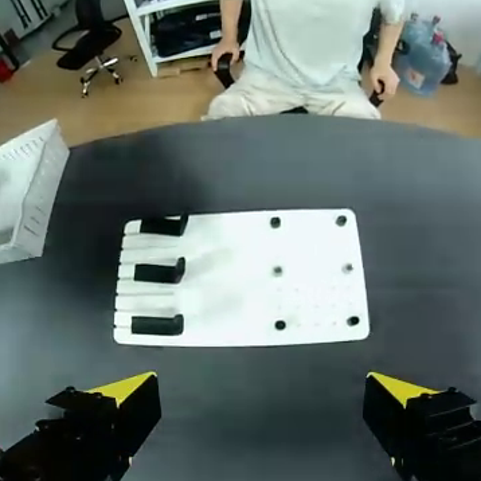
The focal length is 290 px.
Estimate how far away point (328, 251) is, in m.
0.327
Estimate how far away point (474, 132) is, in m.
1.339
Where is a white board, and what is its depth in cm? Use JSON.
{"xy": [262, 285], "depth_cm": 31.7}
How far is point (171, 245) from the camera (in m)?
0.331
